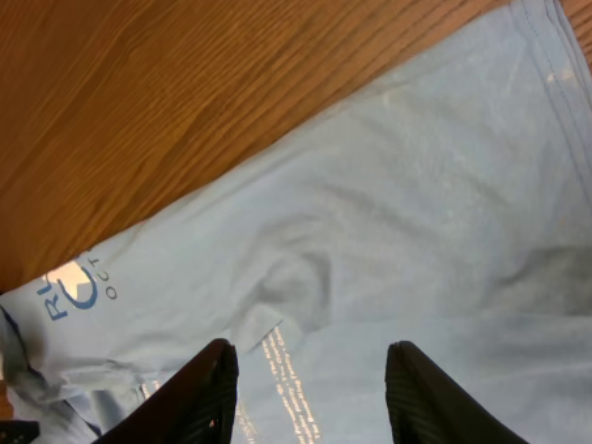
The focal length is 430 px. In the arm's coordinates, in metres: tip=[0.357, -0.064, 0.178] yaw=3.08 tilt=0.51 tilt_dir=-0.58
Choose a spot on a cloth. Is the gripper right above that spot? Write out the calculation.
Cloth: at (431, 223)
Spot straight below the gripper: (445, 216)
Offset right in the image: about -0.008 m
Offset up in the image: about -0.006 m
Image right, in the arm's axes = (cos(yaw), sin(yaw)) = (cos(3.08), sin(3.08)) = (-0.998, 0.062)
Image up, in the arm's axes = (-sin(yaw), cos(yaw)) = (-0.062, -0.998)
Move = offset right * image right + offset up * image up = -0.008 * (-0.998, 0.062) + (-0.006) * (-0.062, -0.998) = (0.008, 0.005) m
New position = tip + move = (0.357, -0.064) + (0.008, 0.005) = (0.365, -0.059) m
Length of the move = sqrt(0.008^2 + 0.005^2) = 0.009 m
Lined up (within 0.02 m)? 0.009 < 0.02, so yes
